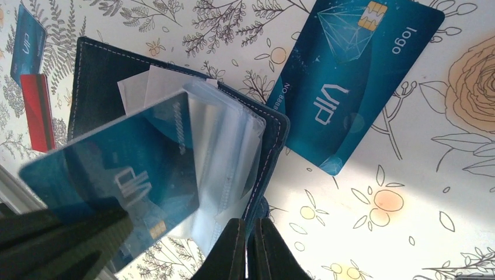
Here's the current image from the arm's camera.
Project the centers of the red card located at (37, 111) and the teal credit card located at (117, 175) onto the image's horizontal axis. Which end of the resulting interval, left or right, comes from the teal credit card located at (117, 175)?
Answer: right
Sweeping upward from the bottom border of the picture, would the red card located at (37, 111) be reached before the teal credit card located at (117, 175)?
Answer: no
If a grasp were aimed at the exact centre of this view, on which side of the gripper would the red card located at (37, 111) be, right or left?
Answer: left
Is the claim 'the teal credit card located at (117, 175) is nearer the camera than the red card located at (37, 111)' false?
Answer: no
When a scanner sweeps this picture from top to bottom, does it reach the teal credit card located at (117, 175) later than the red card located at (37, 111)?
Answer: yes
